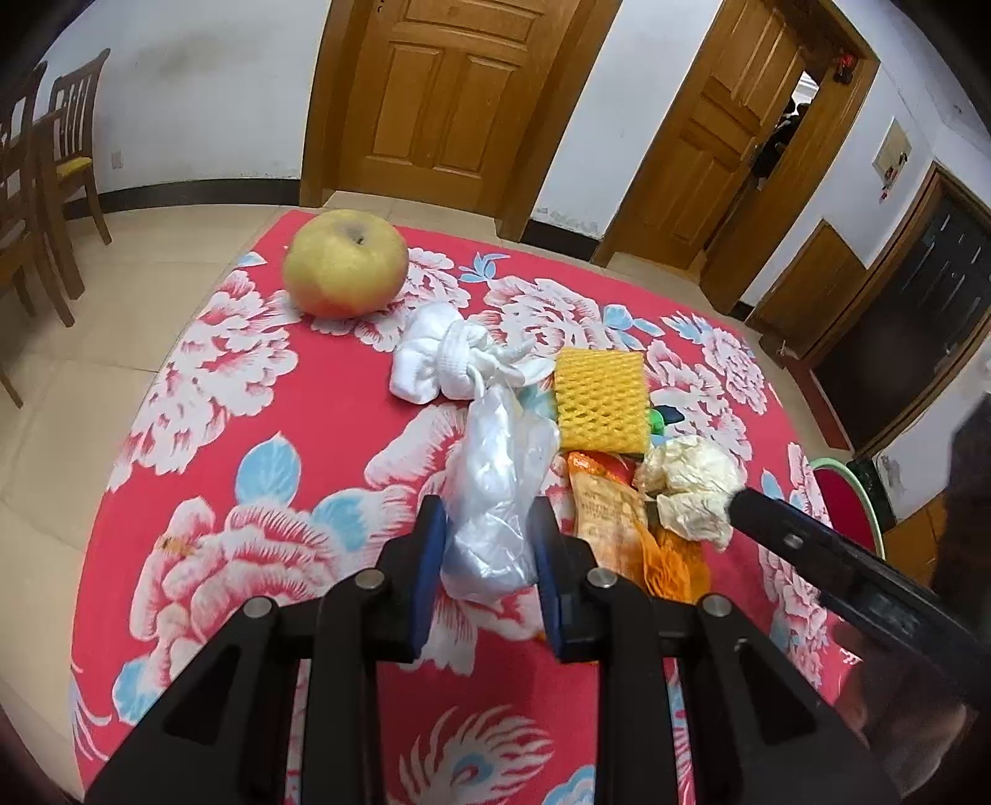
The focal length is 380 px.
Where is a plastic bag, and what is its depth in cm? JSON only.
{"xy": [500, 468], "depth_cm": 11.4}
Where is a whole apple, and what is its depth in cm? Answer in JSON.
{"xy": [345, 264], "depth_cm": 18.1}
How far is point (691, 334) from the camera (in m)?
0.361
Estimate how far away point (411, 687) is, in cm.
11.6
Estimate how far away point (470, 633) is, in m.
0.137
